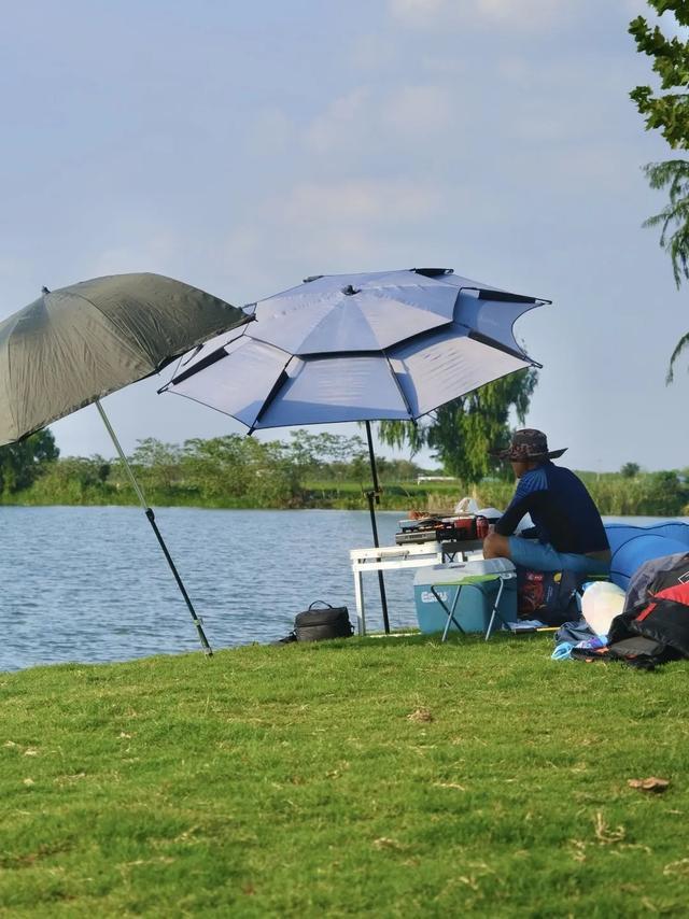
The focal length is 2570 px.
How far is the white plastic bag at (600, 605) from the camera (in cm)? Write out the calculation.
Endpoints: (603, 580), (603, 636)
Actual size ~ 30.5 cm
Size in pixels = 636 - 580 = 56 px
Distance = focal length * actual size / size in pixels = 2570 * 30.5 / 56 = 1399.7 cm
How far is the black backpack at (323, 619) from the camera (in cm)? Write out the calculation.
Endpoints: (293, 626), (352, 626)
Actual size ~ 37.8 cm
Size in pixels = 352 - 293 = 59 px
Distance = focal length * actual size / size in pixels = 2570 * 37.8 / 59 = 1646.5 cm
